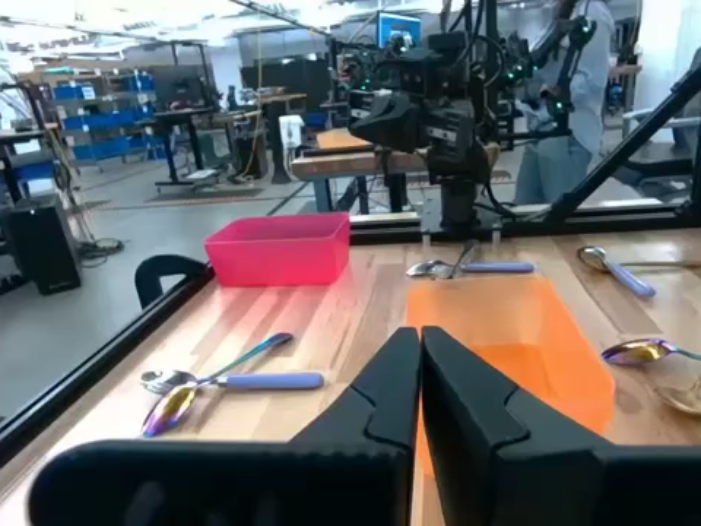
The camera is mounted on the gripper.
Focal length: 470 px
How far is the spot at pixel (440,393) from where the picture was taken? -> 8.1 cm
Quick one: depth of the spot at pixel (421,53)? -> 54.3 cm
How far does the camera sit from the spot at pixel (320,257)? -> 62.5 cm
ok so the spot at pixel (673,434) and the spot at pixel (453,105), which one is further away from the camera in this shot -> the spot at pixel (453,105)
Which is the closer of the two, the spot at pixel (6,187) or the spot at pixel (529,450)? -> the spot at pixel (529,450)
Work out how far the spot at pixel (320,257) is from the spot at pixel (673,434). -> 42.9 cm
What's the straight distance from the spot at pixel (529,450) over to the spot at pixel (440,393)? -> 2.7 cm
